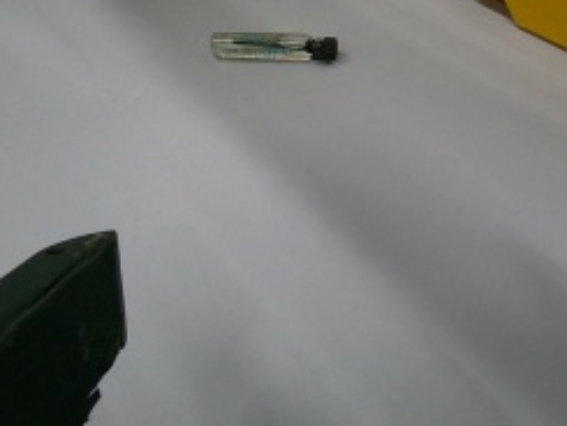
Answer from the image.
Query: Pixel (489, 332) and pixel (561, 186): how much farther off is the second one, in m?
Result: 0.024
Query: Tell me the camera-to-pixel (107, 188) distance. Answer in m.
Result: 0.178
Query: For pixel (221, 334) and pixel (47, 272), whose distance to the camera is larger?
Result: pixel (221, 334)
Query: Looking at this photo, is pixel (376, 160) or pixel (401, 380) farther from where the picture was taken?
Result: pixel (376, 160)
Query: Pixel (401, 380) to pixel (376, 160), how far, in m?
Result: 0.075
